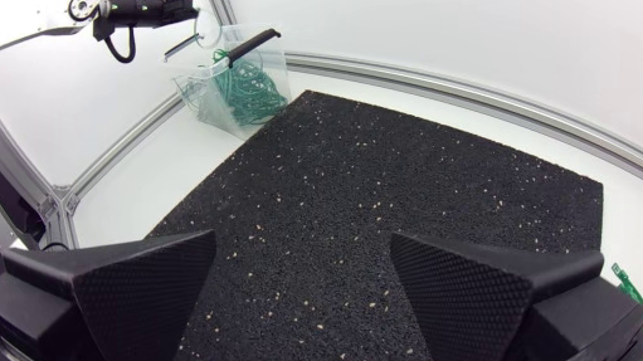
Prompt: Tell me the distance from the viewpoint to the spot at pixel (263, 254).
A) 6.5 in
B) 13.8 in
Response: B)

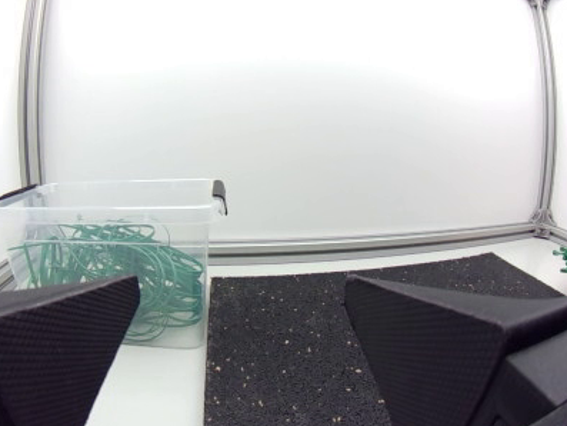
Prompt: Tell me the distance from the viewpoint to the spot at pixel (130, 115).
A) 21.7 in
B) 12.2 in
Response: A)

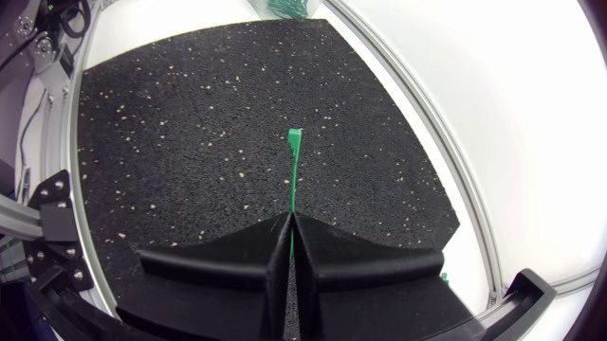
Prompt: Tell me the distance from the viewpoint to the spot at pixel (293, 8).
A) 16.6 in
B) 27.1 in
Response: A)

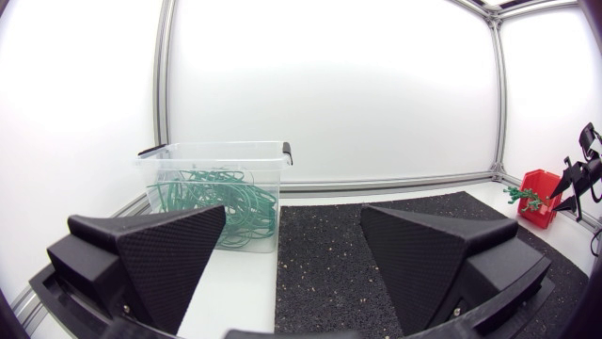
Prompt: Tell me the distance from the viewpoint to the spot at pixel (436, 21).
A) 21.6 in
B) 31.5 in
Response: A)

